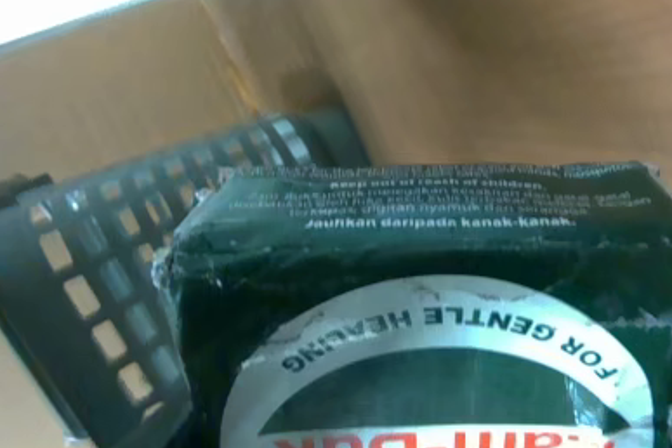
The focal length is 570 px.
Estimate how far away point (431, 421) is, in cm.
6.8
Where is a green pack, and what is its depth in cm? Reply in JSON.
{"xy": [436, 315], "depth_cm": 6.4}
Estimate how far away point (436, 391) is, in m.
0.067
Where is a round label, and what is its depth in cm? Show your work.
Location: (445, 375)
Endpoints: (233, 387), (648, 385)
Apparent size = √((648 − 233)² + (387 − 385)²) = 415 px
True size ≈ 5.0 cm
Depth = focal length × true size ÷ apparent size = 570 × 5.0 ÷ 415 = 6.9 cm
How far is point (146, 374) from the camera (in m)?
0.401
